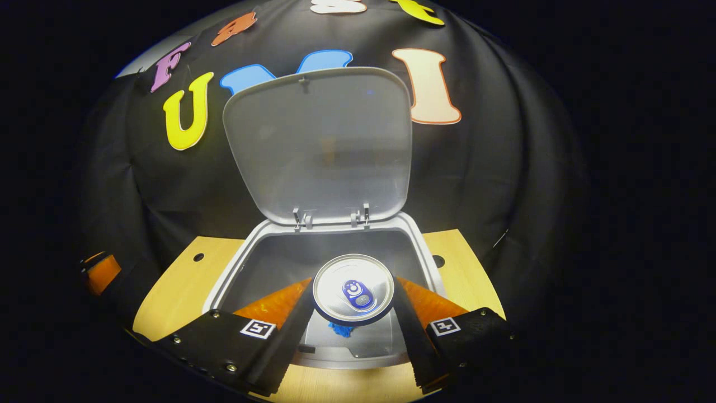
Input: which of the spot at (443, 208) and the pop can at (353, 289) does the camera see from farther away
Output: the spot at (443, 208)
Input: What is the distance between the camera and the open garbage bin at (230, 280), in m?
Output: 0.136 m
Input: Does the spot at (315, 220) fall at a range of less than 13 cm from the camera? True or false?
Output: false
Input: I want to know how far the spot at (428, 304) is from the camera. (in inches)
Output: 3.8 in
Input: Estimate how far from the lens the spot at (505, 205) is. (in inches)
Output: 20.3 in
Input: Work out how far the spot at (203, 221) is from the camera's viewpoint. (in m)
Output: 0.534 m
